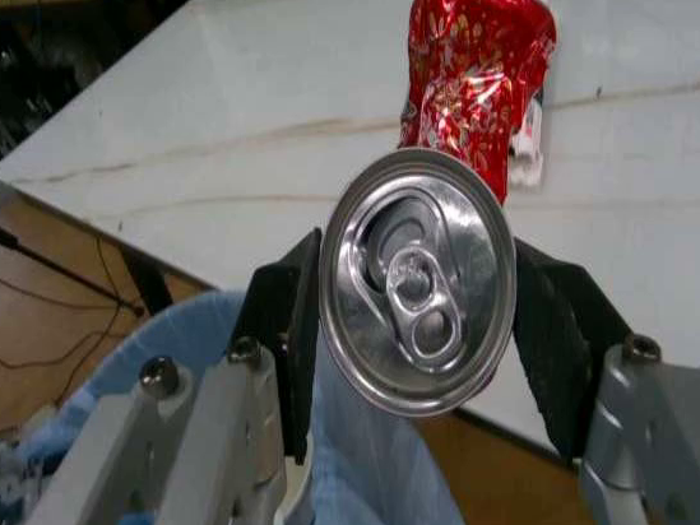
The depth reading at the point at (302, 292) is 0.106 m.
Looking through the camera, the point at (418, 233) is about 0.120 m away.
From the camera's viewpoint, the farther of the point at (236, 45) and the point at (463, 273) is the point at (236, 45).
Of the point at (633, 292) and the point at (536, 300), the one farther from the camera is the point at (633, 292).
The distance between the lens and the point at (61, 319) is 1.692 m.
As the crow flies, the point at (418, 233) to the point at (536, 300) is 0.035 m.
